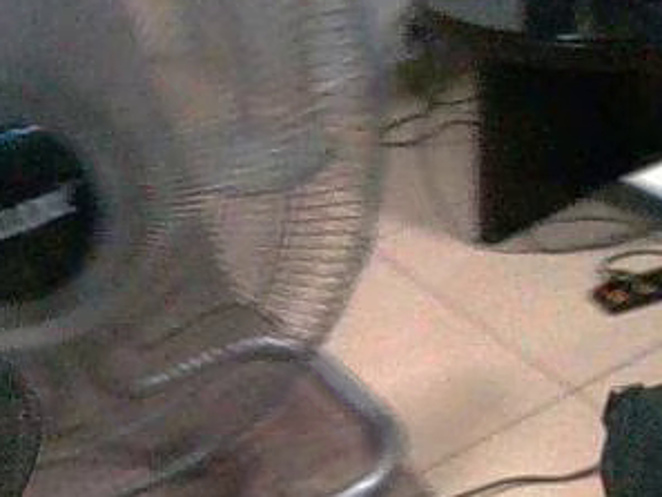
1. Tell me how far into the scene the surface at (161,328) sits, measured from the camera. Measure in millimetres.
503 mm
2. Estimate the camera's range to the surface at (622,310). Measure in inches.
53.5 in
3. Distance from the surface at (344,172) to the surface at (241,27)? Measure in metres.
0.098 m
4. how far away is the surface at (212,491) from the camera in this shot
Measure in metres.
0.614 m
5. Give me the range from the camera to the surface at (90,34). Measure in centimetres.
42.2 cm
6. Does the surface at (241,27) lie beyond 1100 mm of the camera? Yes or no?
no
